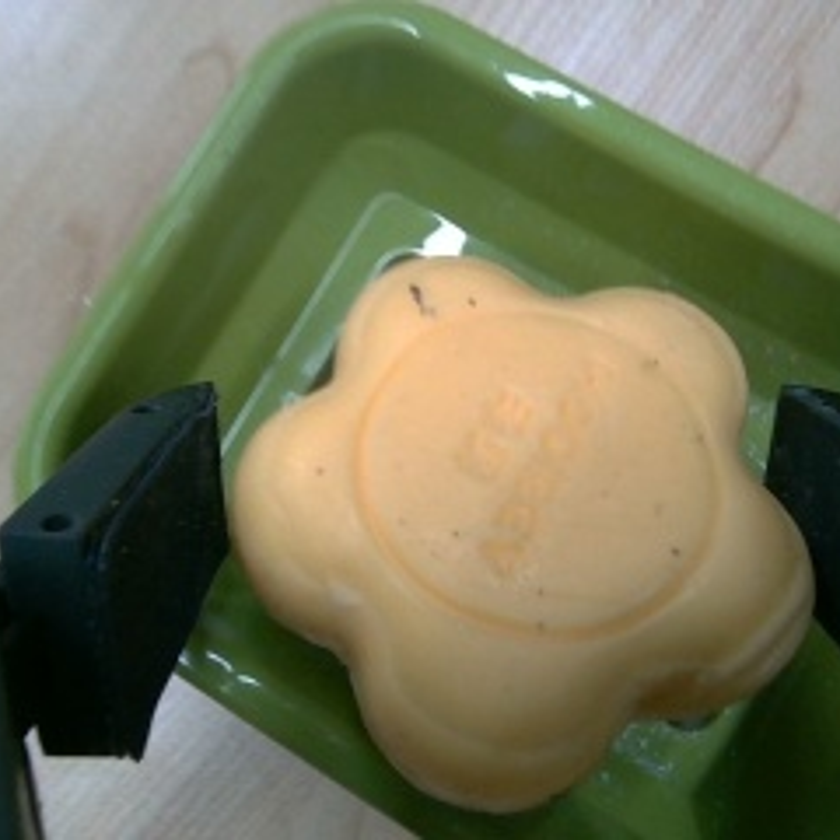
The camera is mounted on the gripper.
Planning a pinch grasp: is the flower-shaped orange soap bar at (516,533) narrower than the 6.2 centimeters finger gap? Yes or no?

yes

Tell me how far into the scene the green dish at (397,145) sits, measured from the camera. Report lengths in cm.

Depth: 11.4 centimeters.

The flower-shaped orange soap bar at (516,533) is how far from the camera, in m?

Its depth is about 0.067 meters.

